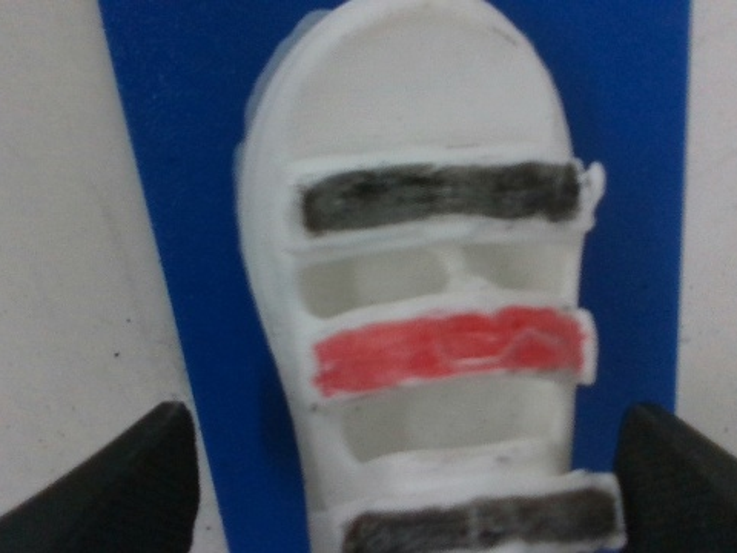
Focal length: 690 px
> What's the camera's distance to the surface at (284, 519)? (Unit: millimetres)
roughly 153 millimetres
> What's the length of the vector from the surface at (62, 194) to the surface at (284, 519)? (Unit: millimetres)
roughly 83 millimetres
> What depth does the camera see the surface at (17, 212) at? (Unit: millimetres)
roughly 127 millimetres
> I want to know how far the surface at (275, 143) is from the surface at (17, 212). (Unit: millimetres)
roughly 55 millimetres
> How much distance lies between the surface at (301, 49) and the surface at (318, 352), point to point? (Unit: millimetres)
roughly 47 millimetres
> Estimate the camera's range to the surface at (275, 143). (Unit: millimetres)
roughly 108 millimetres
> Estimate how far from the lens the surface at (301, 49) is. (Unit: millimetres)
roughly 109 millimetres
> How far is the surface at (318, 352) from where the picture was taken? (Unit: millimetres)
roughly 103 millimetres
